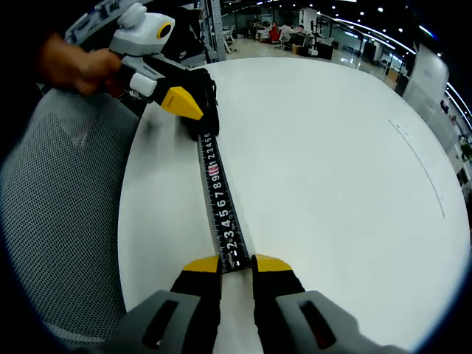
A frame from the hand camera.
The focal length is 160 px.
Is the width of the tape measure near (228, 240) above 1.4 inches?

Nope.

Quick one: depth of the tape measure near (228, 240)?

4.8 inches.

